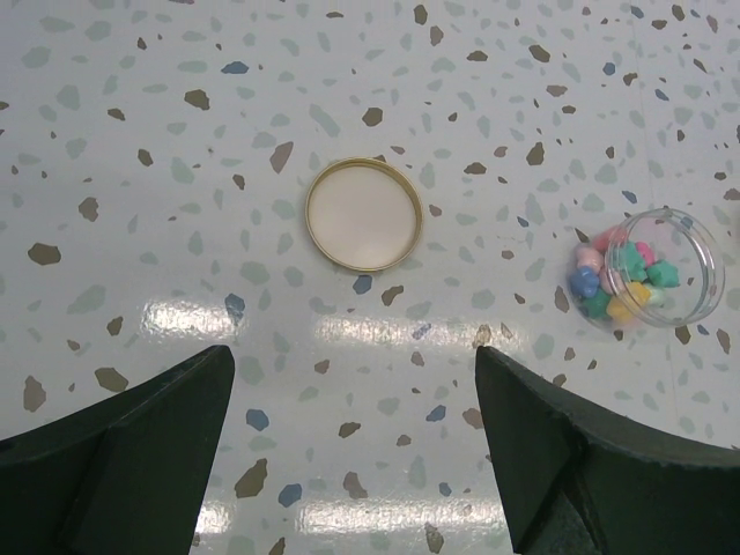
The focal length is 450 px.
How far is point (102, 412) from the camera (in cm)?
8.9
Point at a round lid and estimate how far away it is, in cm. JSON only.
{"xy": [363, 207], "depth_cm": 33.2}
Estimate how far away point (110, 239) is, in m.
0.29
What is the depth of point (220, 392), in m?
0.14
